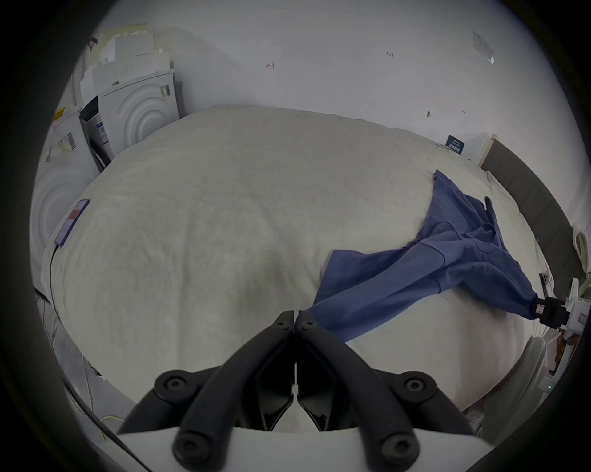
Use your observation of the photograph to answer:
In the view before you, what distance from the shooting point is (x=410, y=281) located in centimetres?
18.0

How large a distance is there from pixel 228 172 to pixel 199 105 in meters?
1.060

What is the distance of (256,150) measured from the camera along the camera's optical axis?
377mm

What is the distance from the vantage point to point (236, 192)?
0.911 ft

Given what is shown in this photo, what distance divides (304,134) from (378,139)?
1.000 ft

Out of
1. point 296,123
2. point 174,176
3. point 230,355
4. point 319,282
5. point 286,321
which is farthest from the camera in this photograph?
point 296,123

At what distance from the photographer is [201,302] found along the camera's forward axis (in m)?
0.167

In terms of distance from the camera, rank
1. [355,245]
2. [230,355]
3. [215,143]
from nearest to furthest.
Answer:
[230,355] → [355,245] → [215,143]

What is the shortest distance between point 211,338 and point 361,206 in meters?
0.286

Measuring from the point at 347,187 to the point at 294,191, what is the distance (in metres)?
0.104

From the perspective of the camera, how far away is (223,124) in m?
0.523

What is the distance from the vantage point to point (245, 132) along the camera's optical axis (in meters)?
0.456

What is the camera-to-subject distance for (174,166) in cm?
32.6

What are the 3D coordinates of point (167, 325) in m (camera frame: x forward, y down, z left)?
(0.142, 0.098, 0.142)

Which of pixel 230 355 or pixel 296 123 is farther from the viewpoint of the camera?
pixel 296 123

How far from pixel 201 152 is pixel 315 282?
406 mm

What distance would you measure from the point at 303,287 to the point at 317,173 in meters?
0.232

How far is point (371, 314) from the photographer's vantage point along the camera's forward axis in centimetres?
16.9

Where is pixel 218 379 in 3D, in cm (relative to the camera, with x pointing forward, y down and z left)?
(4.4, 5.1, 2.7)

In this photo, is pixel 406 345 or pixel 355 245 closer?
pixel 406 345

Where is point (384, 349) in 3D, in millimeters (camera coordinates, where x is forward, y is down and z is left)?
(151, 125, -98)

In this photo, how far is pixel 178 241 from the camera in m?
0.210

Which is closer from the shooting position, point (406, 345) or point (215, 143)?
point (406, 345)
